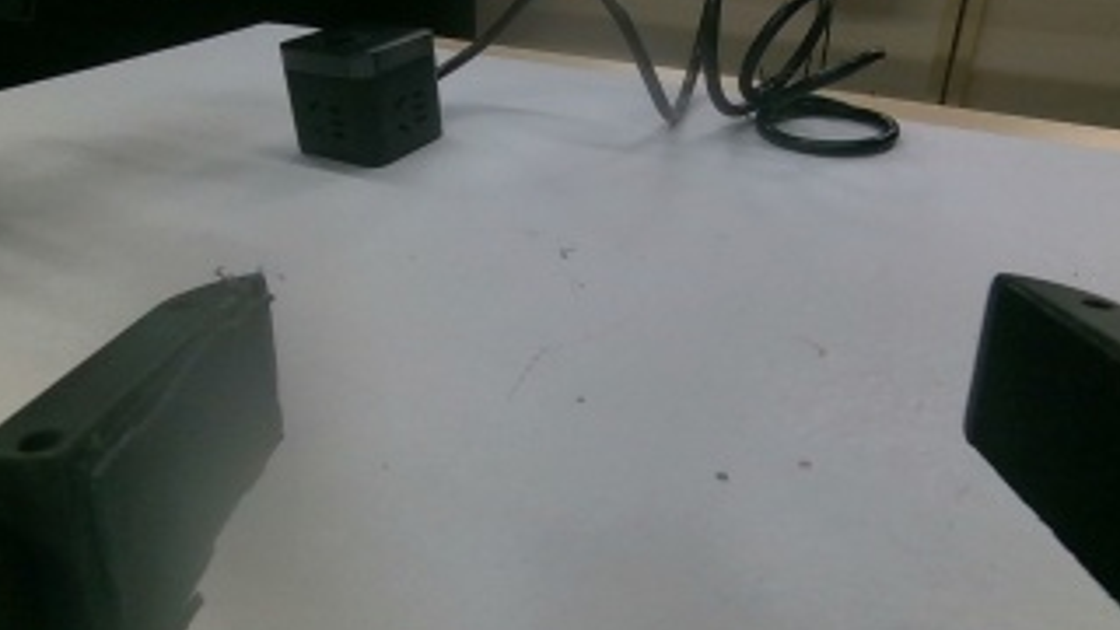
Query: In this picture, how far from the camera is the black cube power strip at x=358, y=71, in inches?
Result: 13.9 inches
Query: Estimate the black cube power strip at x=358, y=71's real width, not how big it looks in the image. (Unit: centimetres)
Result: 7.1 centimetres
